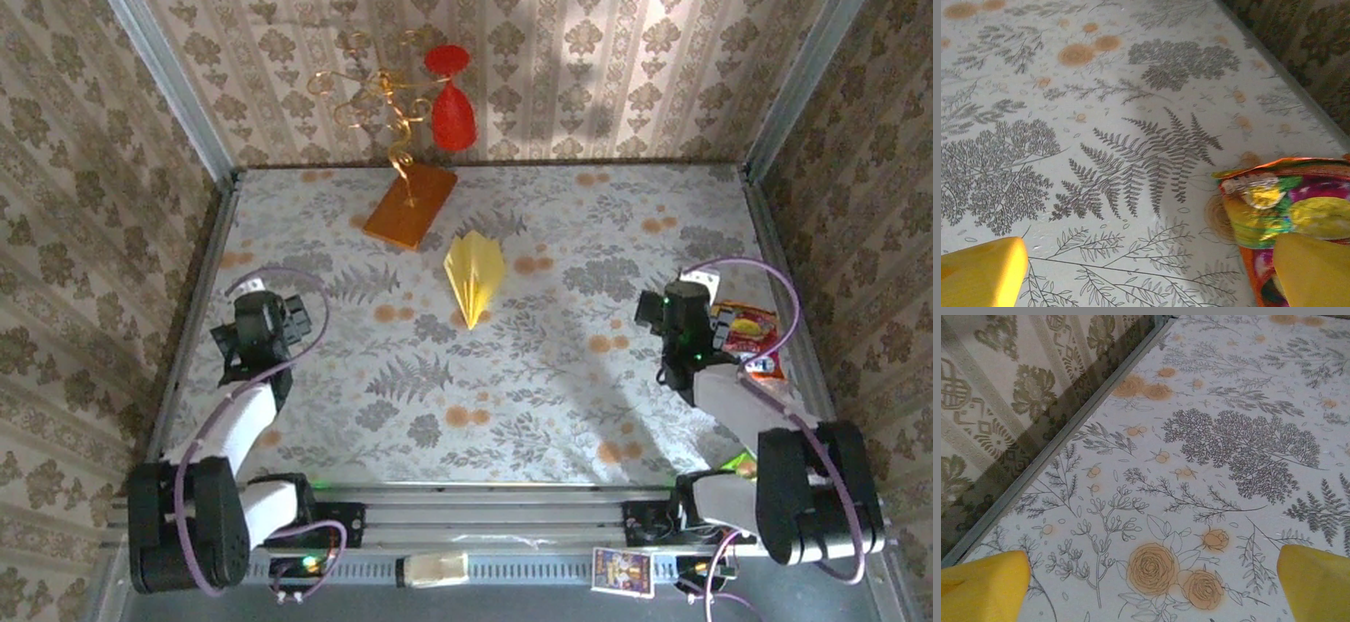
The sideways correction needed to align the end effector with the snack packet at <1289, 205> is 10 centimetres right.
Along where the gripper points, the separation between its tips and the snack packet at <1289, 205> is 7 centimetres.
